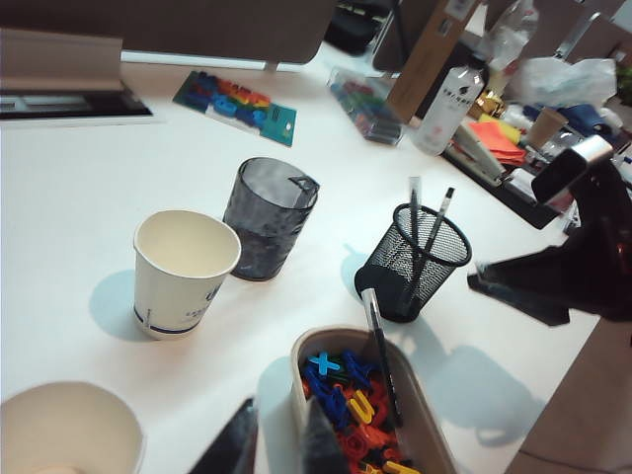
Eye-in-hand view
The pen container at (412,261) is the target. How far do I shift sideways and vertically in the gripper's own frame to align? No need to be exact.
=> Move 9 centimetres to the right and 15 centimetres down.
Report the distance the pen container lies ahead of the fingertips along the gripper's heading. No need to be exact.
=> Something like 31 centimetres.
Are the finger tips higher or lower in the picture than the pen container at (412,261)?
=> The finger tips are lower in the picture.
